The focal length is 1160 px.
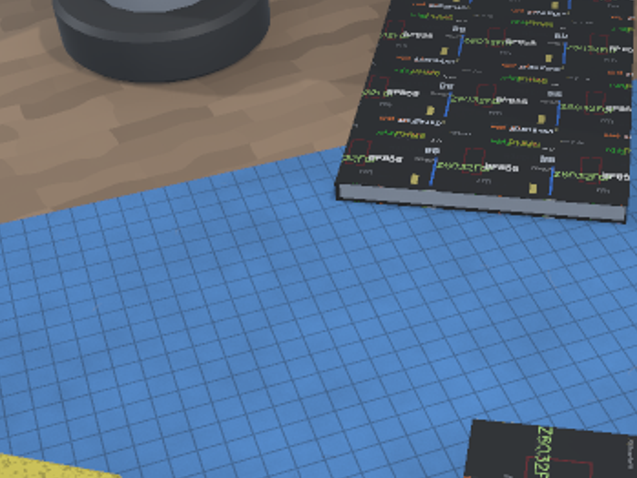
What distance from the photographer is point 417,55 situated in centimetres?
73.6

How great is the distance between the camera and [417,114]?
27.12 inches

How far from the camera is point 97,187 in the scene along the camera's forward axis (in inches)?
26.73

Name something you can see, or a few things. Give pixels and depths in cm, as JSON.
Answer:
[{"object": "book", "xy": [497, 99], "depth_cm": 69.5}]

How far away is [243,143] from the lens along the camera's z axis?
2.303 ft

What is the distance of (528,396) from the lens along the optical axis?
1.749 feet
